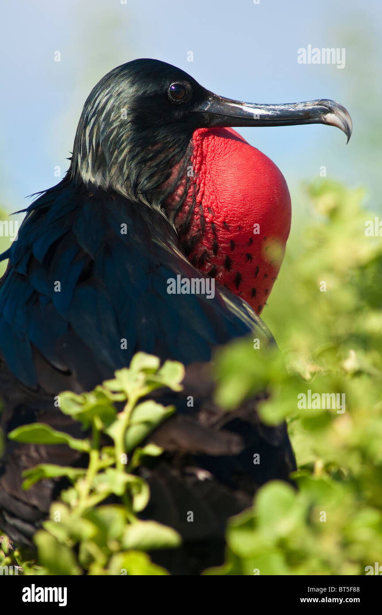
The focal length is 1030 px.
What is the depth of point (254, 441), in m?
0.779
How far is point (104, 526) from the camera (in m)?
0.619
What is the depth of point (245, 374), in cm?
60.6
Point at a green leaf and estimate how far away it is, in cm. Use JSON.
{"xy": [46, 436], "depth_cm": 65.9}
